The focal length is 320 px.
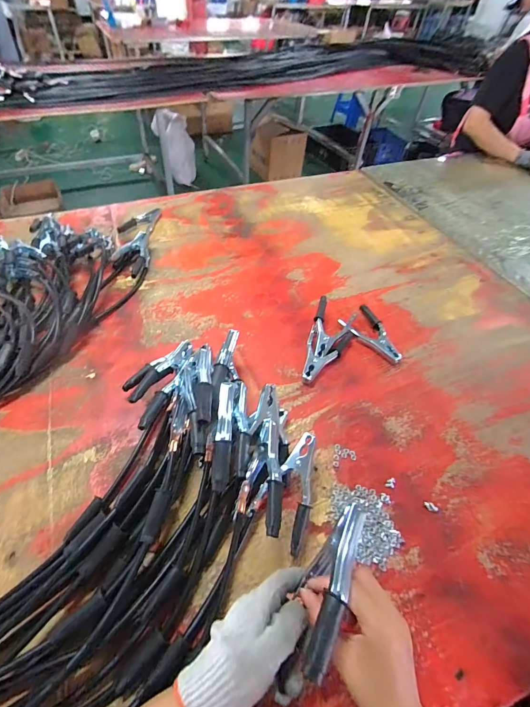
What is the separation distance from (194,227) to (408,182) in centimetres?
81.9

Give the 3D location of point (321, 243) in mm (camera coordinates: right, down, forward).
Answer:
(157, -318, 916)

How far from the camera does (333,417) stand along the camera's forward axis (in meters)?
0.57

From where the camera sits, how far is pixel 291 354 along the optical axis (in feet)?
2.16

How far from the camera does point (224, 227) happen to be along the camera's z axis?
93.3 centimetres

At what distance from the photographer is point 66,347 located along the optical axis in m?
0.60

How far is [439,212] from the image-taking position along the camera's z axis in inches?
42.33

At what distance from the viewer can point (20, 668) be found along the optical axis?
13.51 inches

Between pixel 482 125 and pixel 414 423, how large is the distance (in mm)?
1496

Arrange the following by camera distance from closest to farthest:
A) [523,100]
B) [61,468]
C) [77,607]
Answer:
1. [77,607]
2. [61,468]
3. [523,100]

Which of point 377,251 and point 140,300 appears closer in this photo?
point 140,300

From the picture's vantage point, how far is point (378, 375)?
64.0 centimetres

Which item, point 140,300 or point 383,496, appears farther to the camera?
point 140,300

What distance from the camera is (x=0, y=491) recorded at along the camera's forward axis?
452mm

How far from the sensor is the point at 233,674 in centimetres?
29.4

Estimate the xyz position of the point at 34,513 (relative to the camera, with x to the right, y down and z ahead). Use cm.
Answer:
(-32.2, 22.0, 43.9)

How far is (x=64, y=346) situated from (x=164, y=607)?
0.46m

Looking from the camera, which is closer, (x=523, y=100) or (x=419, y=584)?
(x=419, y=584)

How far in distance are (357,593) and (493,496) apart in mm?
318

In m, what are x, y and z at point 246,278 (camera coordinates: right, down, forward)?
(-0.049, -0.187, 0.780)

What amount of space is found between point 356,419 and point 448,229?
77.3 cm

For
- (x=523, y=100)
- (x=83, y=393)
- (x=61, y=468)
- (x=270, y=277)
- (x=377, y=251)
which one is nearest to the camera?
(x=61, y=468)

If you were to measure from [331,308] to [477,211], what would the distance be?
2.400 ft
